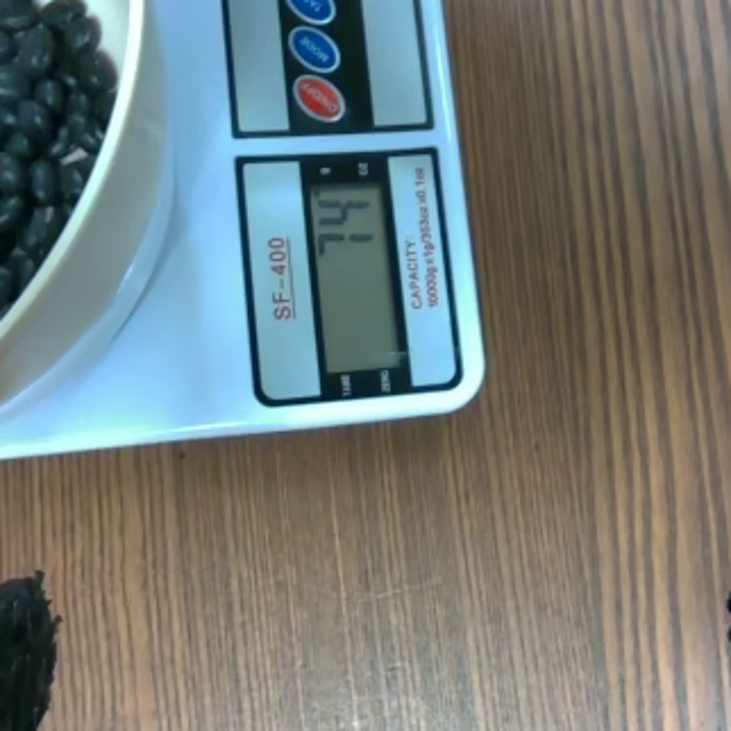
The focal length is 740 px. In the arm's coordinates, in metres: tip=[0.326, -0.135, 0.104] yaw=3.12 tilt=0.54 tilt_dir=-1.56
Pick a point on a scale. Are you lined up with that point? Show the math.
Scale: at (291, 323)
Spot straight below the gripper: (416, 512)
Offset right in the image: about -0.034 m
Offset up in the image: about 0.052 m
Image right, in the arm's axes = (cos(yaw), sin(yaw)) = (cos(3.12), sin(3.12)) = (-1.000, 0.022)
Image up, in the arm's axes = (-sin(yaw), cos(yaw)) = (-0.022, -1.000)
Move = offset right * image right + offset up * image up = -0.034 * (-1.000, 0.022) + 0.052 * (-0.022, -1.000) = (0.033, -0.053) m
Goal = tip + move = (0.326, -0.135) + (0.033, -0.053) = (0.359, -0.188) m
Distance to move = sqrt(0.033^2 + (-0.053)^2) = 0.062 m
Lined up (within 0.02 m)? 0.062 >= 0.02, so no
